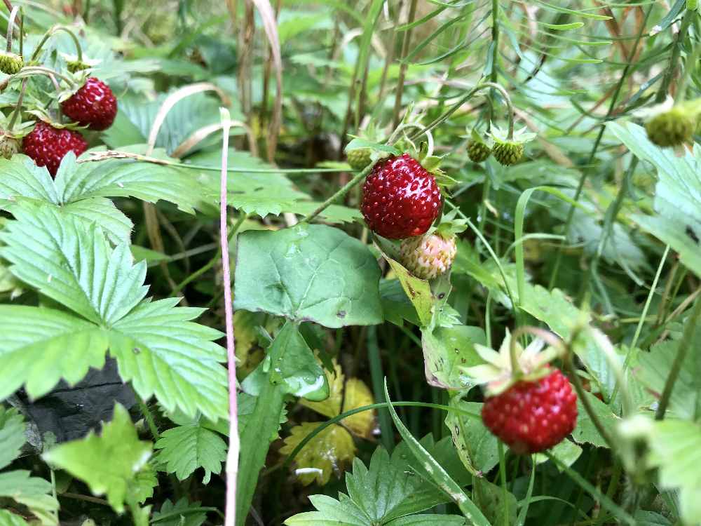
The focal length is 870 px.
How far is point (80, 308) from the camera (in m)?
0.126
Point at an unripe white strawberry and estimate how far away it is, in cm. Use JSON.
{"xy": [428, 254], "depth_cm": 14.5}
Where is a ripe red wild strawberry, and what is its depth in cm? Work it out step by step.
Pixel: (533, 414)
Edge pixels: (487, 427), (576, 399)
Size in the image = √((576 − 487)² + (427 − 399)²) = 93 px
Actual size ≈ 1.2 cm
Distance = focal length × actual size ÷ size in the image = 870 × 1.2 ÷ 93 = 11.2 cm
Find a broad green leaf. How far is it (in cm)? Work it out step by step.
Pixel: (308, 276)
Edge pixels: (237, 259), (377, 290)
Size in the image = √((377 − 237)² + (290 − 259)²) = 143 px
Actual size ≈ 2.4 cm
Distance = focal length × actual size ÷ size in the image = 870 × 2.4 ÷ 143 = 14.6 cm
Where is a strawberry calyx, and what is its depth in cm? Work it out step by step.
Pixel: (512, 364)
Edge pixels: (467, 375), (561, 351)
Size in the image = √((561 − 467)² + (375 − 351)²) = 97 px
Actual size ≈ 1.3 cm
Distance = focal length × actual size ÷ size in the image = 870 × 1.3 ÷ 97 = 11.7 cm
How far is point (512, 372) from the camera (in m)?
0.112
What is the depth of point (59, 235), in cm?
13.4
